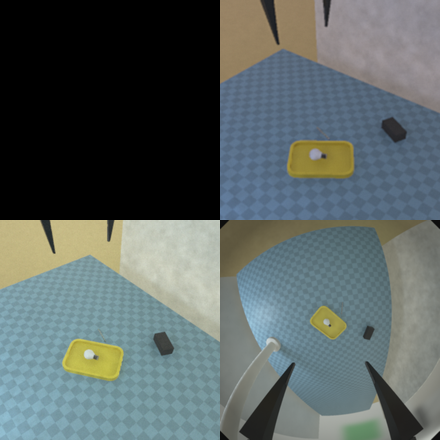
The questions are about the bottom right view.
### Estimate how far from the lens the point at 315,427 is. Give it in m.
Around 0.781 meters

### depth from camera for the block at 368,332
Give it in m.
Around 0.402 meters

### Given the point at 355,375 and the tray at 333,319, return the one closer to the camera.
The tray at 333,319

